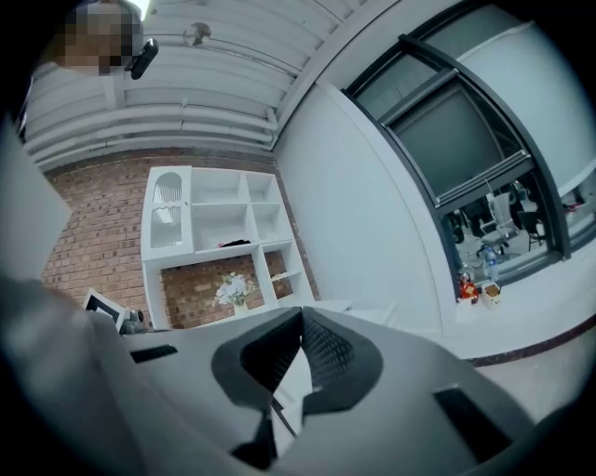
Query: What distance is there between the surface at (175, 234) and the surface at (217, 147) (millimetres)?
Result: Estimated: 1176 mm.
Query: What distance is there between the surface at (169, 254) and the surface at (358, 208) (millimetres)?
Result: Estimated: 1199 mm.
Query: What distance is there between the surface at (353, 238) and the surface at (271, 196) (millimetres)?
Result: Estimated: 808 mm.
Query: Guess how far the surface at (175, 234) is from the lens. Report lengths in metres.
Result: Close to 0.76 m.
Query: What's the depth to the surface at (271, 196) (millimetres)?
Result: Approximately 1262 mm.
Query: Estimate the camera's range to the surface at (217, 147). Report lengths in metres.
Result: It's 1.32 m away.
